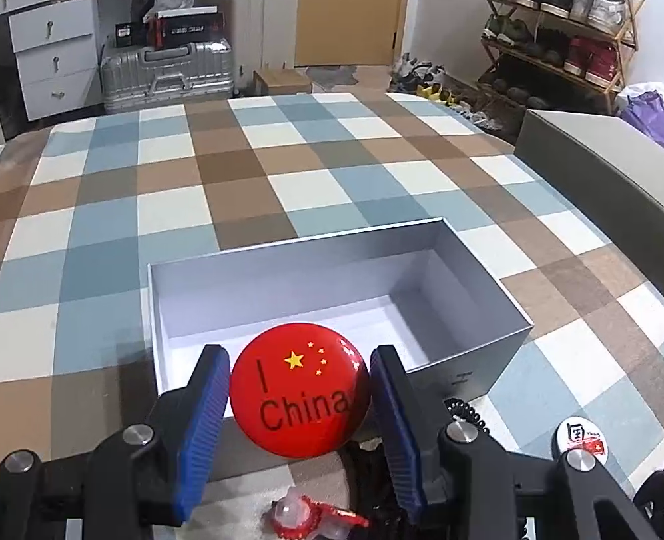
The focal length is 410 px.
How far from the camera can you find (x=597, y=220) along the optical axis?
468 millimetres

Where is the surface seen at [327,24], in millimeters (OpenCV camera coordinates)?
(-3, -1387, 2031)

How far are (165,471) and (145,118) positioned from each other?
52.3 cm

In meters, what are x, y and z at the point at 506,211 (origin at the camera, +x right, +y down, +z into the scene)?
(0.183, -0.060, 0.398)

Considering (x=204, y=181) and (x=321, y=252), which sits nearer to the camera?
(x=321, y=252)

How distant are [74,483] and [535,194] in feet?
1.611

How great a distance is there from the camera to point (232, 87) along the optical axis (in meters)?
1.364

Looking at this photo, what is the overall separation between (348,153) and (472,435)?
0.400 m

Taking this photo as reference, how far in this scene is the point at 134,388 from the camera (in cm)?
21.0

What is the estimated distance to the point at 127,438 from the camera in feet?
0.237

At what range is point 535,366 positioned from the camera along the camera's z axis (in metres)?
0.256

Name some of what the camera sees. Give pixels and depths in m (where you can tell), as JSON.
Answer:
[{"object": "red flower ring", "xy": [309, 517]}, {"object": "grey cabinet", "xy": [625, 194], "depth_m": 0.419}, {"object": "open grey box", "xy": [472, 281], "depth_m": 0.237}]

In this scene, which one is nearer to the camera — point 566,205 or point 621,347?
point 621,347

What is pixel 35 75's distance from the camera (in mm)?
1141

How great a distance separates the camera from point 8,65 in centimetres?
126.6

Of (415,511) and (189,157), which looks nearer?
(415,511)

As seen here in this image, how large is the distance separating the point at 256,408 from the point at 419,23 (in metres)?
2.635

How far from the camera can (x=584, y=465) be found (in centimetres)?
6.8
